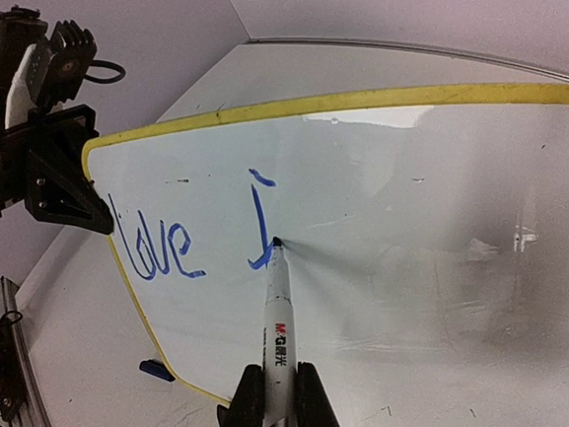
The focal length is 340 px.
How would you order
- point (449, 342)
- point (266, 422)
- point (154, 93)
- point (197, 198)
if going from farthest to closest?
point (154, 93) → point (197, 198) → point (449, 342) → point (266, 422)

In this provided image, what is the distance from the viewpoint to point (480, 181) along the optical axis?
3.74 inches

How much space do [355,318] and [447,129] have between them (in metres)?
0.09

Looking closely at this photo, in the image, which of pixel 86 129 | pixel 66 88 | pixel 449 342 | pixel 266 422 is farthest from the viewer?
pixel 86 129

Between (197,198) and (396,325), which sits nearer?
(396,325)

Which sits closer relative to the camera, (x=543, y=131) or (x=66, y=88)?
(x=543, y=131)

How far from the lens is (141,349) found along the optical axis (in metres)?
0.33

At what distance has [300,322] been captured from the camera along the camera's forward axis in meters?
0.16

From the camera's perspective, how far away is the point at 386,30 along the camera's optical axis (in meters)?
0.49

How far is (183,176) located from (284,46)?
53.6 cm

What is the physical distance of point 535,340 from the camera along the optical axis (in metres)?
0.10

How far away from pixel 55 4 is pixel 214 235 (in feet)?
1.93

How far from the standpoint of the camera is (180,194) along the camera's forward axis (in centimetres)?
16.1

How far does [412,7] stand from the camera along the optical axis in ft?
1.40

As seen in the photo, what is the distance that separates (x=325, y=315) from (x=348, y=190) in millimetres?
62

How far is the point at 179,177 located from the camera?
6.16 inches

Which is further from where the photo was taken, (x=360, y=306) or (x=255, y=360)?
(x=255, y=360)

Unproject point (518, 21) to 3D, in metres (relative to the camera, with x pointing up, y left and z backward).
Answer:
(0.255, -0.314, -0.328)

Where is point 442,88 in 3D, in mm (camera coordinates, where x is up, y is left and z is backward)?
(37, -47, -89)

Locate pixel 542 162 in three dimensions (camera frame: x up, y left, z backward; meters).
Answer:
(0.015, -0.079, -0.082)

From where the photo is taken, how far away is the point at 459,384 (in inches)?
5.09

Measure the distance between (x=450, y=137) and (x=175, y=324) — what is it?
20.5cm

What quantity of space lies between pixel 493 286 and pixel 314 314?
0.262ft
